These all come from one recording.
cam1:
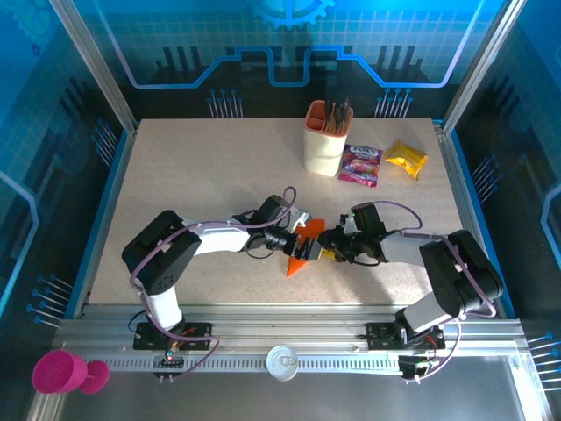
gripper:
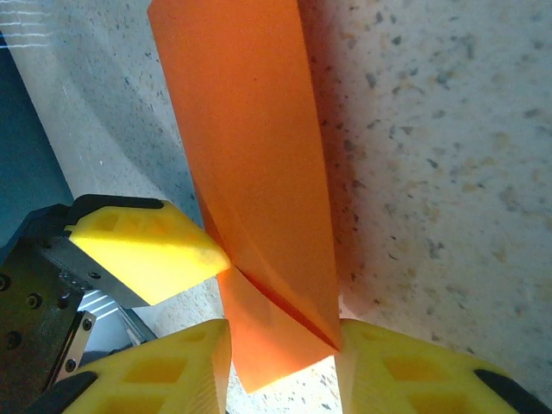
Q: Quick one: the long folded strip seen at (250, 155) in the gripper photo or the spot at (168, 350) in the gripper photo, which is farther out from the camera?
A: long folded strip seen at (250, 155) in the gripper photo
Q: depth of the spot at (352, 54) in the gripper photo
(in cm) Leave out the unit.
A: 7.0
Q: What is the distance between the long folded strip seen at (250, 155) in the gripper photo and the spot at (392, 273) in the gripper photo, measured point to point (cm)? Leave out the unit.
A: 5.4
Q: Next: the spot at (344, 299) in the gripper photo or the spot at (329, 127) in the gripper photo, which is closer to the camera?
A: spot at (329, 127) in the gripper photo
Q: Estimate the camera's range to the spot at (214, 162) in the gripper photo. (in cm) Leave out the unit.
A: 12.6
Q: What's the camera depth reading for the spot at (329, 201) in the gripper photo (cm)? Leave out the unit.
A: 9.2
